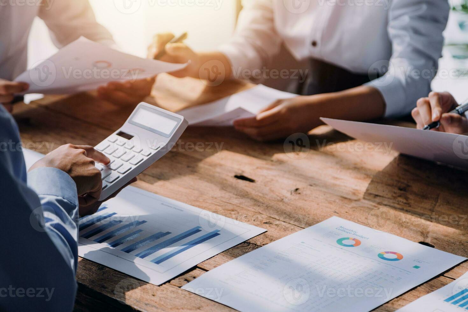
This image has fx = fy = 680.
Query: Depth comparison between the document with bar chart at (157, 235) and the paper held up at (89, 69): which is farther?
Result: the paper held up
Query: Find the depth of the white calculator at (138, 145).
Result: roughly 95.7 cm
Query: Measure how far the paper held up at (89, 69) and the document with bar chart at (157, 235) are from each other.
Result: roughly 46.2 cm
